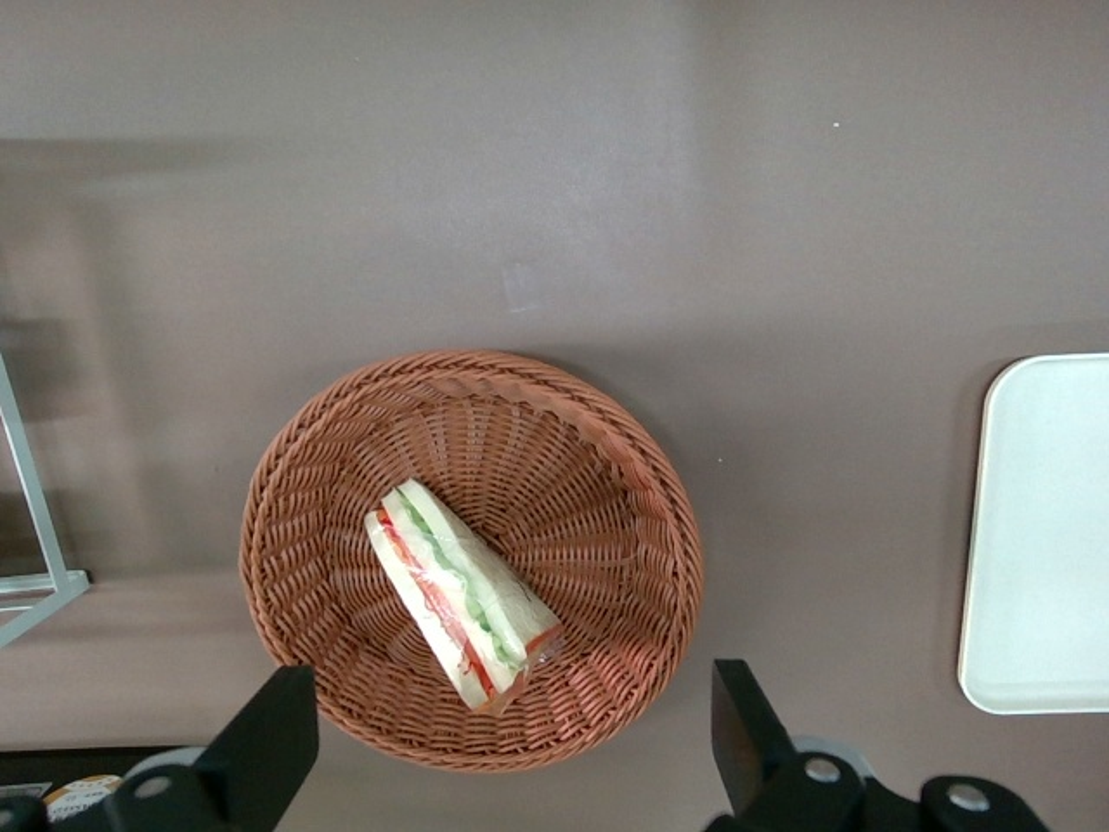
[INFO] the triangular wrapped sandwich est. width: 64 millimeters.
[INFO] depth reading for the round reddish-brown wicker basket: 429 millimeters.
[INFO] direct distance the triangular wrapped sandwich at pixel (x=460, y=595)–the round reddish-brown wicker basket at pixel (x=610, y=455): 127 millimeters.
